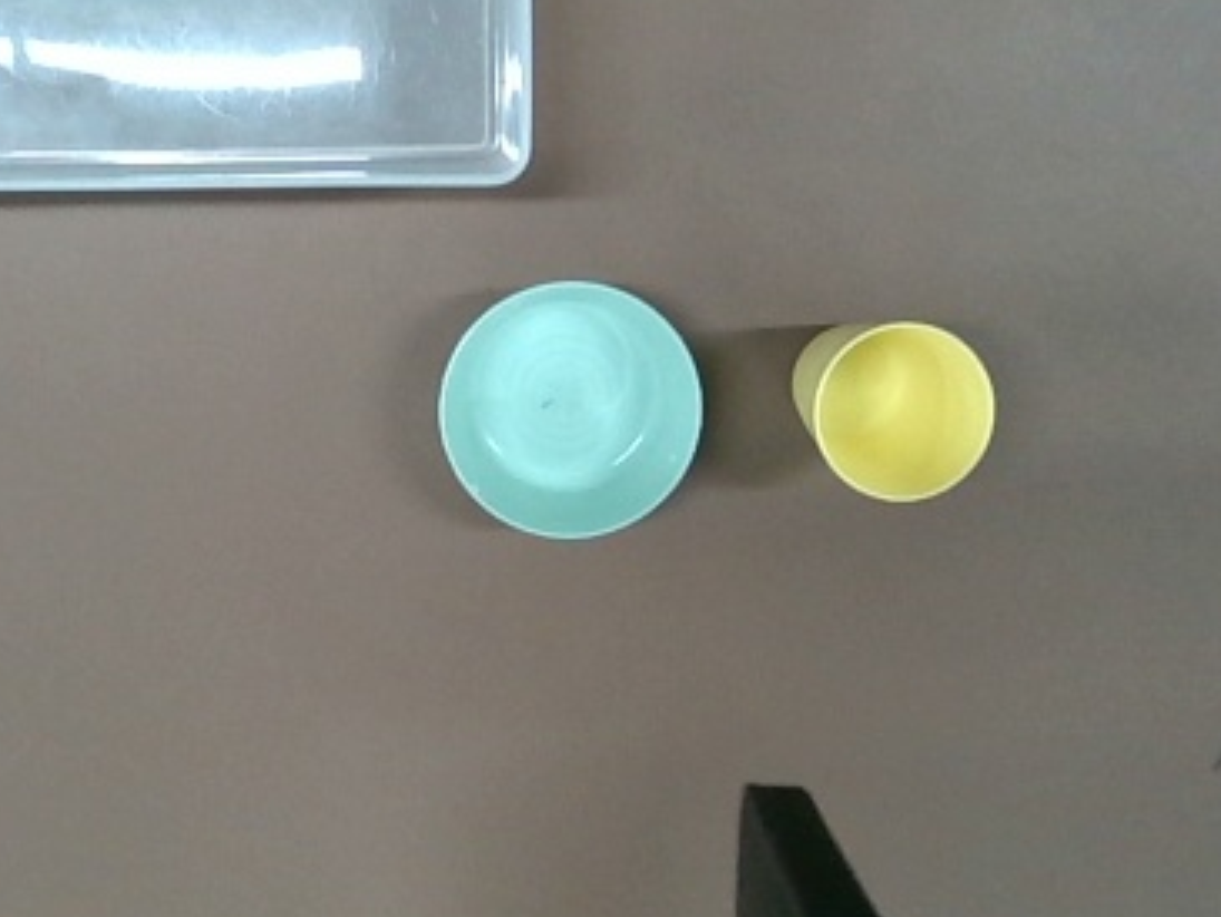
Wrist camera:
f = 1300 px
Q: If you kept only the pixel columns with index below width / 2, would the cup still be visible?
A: No
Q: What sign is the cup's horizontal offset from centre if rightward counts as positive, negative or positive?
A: Positive
